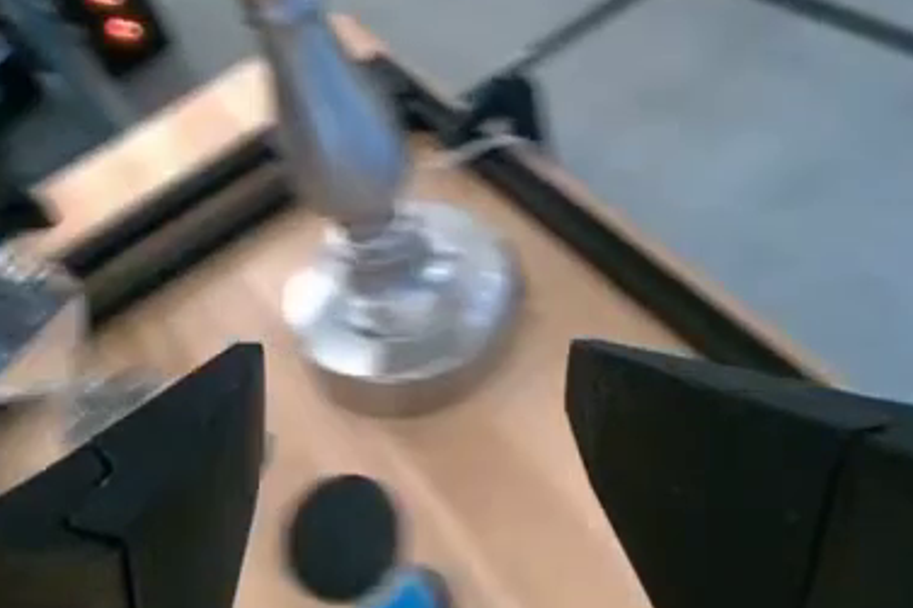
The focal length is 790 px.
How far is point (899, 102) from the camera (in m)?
1.521
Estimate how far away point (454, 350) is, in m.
0.403
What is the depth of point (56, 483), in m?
0.066
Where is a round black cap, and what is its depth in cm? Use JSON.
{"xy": [342, 529], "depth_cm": 28.2}
